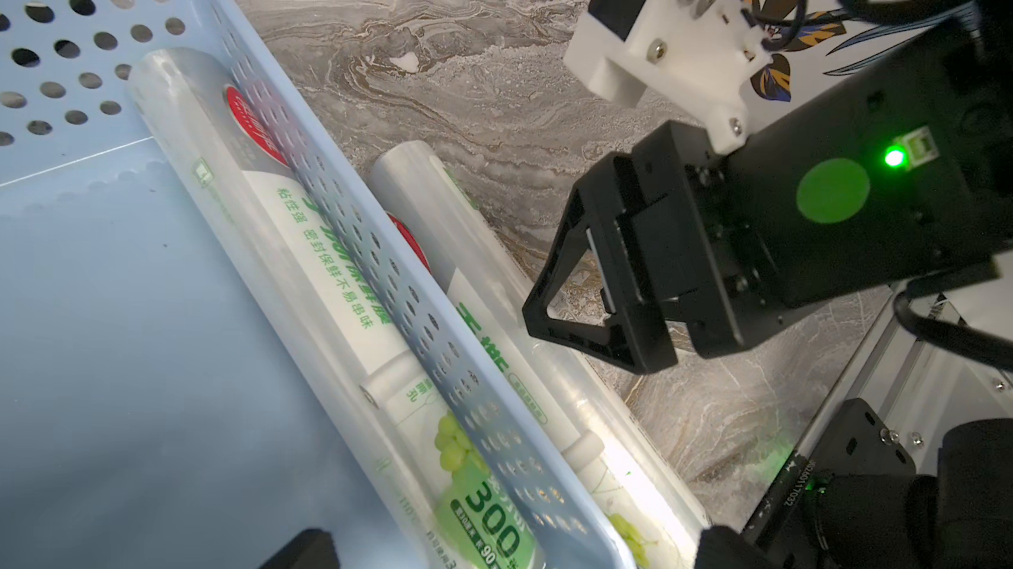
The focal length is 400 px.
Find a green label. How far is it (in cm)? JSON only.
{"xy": [476, 513], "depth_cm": 17.8}
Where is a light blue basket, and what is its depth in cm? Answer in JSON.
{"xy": [153, 454], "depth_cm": 18.2}
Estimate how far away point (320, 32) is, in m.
0.281
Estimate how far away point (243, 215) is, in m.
0.187
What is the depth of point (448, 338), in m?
0.167
